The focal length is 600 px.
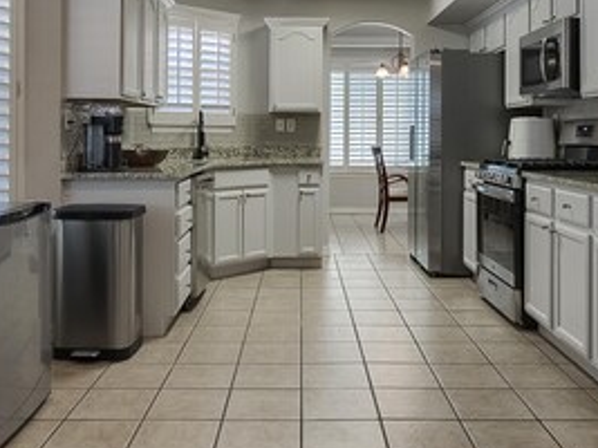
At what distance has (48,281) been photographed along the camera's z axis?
2.89 metres

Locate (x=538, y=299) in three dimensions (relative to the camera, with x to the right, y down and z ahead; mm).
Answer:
(1325, 393, 3430)

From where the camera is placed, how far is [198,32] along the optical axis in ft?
17.3

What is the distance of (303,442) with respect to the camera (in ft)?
7.89

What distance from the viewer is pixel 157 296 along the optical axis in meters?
3.60

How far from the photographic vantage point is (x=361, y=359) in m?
3.25

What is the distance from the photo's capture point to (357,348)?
3.41m

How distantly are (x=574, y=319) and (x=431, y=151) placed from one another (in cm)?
223

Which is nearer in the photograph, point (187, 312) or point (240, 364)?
point (240, 364)

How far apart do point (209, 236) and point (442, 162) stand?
1919 millimetres

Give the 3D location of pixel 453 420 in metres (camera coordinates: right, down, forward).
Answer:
(0.63, 0.77, 2.60)

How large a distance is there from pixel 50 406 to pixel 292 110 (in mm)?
3600

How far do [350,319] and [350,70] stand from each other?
549cm

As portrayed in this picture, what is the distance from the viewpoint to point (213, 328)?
12.4 ft

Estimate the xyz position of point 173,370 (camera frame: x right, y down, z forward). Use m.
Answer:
(-0.62, 0.70, 3.12)

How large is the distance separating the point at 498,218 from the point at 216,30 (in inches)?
123

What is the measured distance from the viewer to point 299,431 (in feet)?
8.16

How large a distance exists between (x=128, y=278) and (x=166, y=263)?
0.36m

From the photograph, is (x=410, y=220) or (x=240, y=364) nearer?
(x=240, y=364)

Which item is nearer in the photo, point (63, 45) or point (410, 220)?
point (63, 45)

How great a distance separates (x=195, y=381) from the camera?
117 inches

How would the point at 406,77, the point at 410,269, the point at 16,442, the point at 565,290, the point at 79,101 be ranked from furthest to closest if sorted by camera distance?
1. the point at 406,77
2. the point at 410,269
3. the point at 79,101
4. the point at 565,290
5. the point at 16,442

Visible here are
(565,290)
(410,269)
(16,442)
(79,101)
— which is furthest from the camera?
(410,269)
